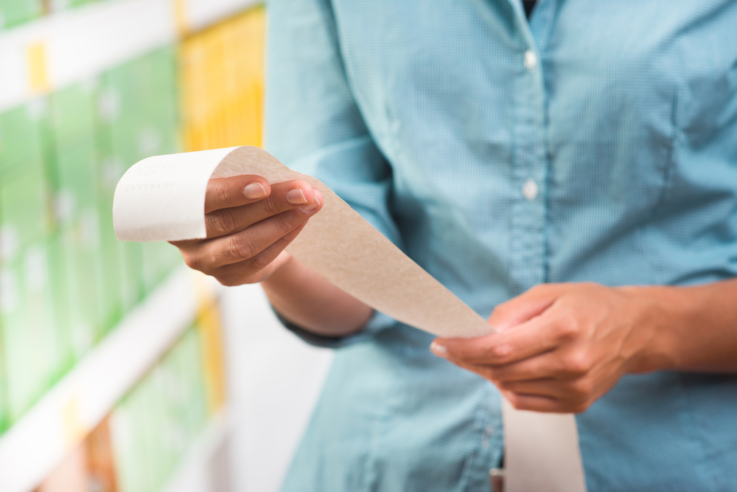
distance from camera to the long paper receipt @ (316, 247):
79.0 centimeters
